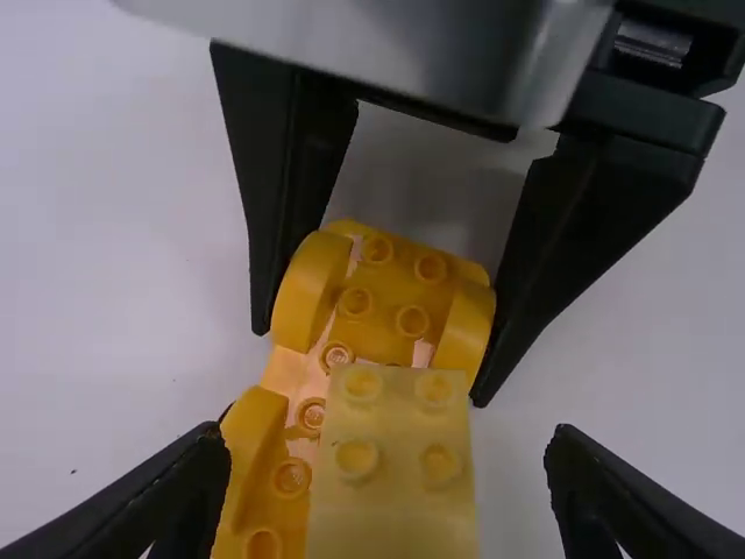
Query: In this image, is the yellow build @ (389, 304) less than 0.06 m from the tips of the fingers?
A. Yes
B. No
Result: A.
